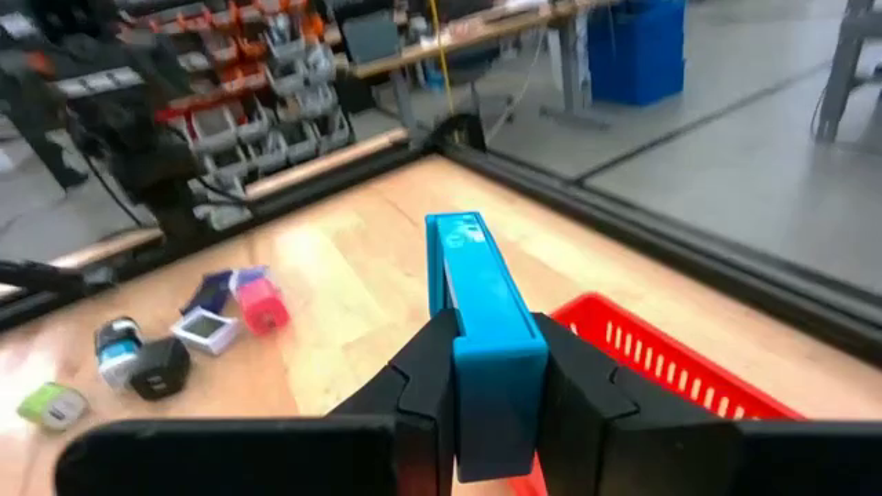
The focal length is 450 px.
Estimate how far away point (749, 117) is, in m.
2.511
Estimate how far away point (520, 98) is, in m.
3.576
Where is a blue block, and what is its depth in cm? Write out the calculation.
Pixel: (500, 349)
Edges: (453, 348), (540, 333)
Size in pixels = √((540 − 453)² + (348 − 333)²) = 88 px
Actual size ≈ 1.6 cm
Depth = focal length × actual size ÷ size in pixels = 450 × 1.6 ÷ 88 = 8.2 cm
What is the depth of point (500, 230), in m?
0.468
